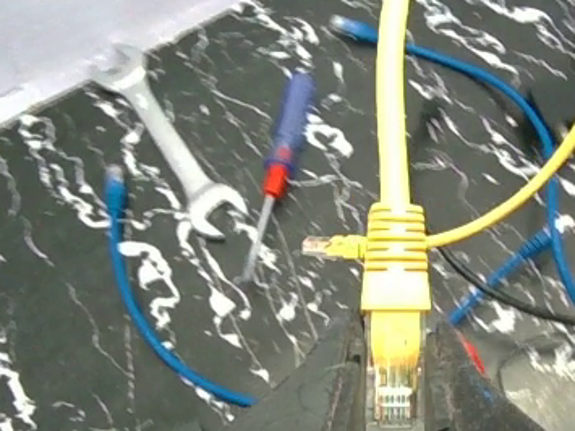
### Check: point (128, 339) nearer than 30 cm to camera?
No

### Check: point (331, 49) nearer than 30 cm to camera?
No

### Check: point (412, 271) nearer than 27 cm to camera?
Yes

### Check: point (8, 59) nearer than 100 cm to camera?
Yes

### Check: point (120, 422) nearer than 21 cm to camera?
No

